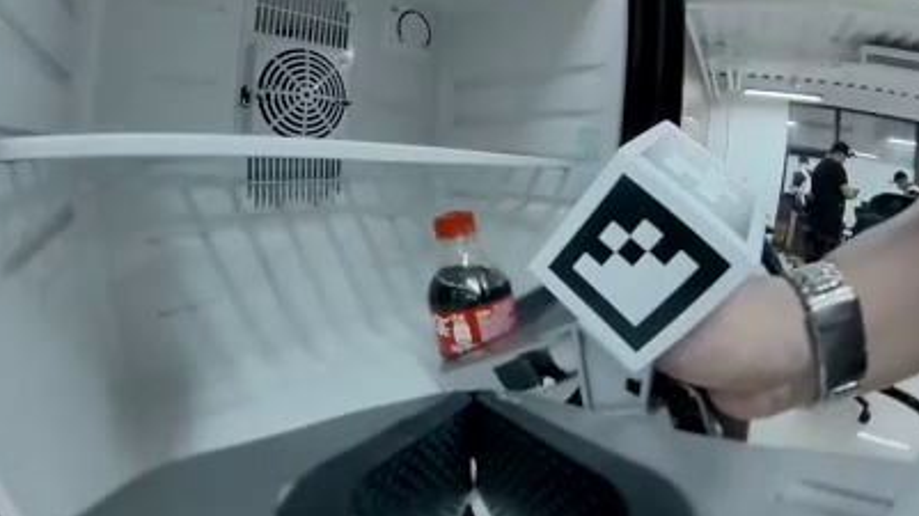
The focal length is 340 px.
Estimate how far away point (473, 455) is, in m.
0.099
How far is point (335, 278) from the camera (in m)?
0.334
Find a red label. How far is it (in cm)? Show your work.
Pixel: (461, 331)
Edges: (436, 337), (514, 318)
Size in pixels = sqrt((514 - 436)^2 + (337 - 318)^2) = 80 px
True size: about 5.5 cm
Depth = focal length * true size / size in pixels = 340 * 5.5 / 80 = 23.4 cm
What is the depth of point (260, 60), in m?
0.241
